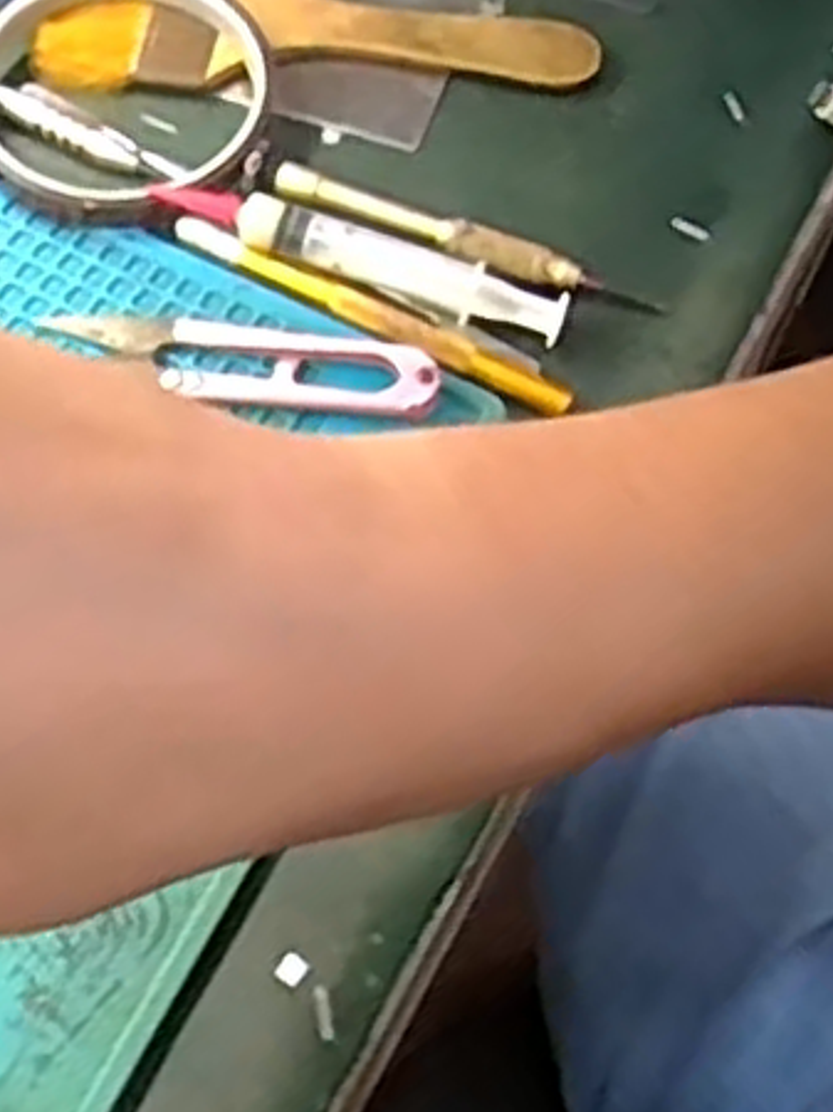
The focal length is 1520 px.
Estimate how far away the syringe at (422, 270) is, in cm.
40.3
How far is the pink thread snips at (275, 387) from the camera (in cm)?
38.3
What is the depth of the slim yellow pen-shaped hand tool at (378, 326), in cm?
39.6
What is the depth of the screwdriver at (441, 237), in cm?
41.4
